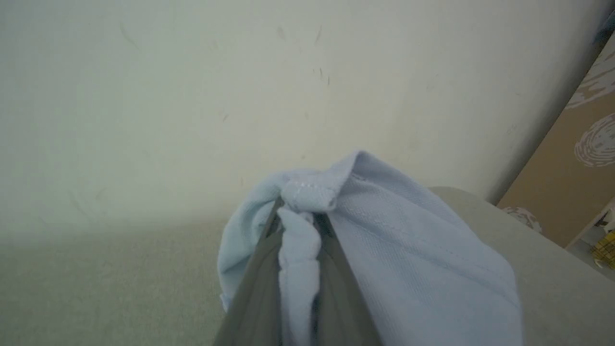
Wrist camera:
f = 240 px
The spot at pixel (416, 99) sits 51.1 cm from the camera.
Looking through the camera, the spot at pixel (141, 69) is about 31.8 cm away.
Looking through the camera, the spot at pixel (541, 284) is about 32.9 cm away.
